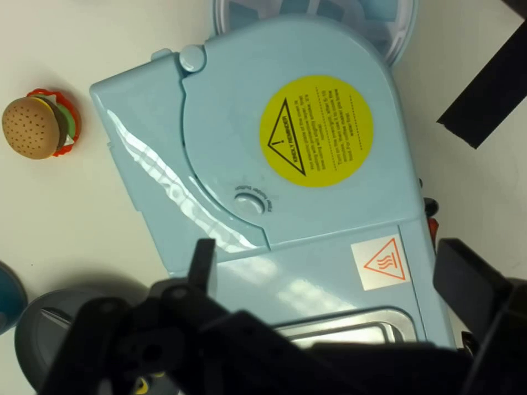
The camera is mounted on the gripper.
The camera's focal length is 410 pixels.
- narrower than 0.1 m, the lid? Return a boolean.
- false
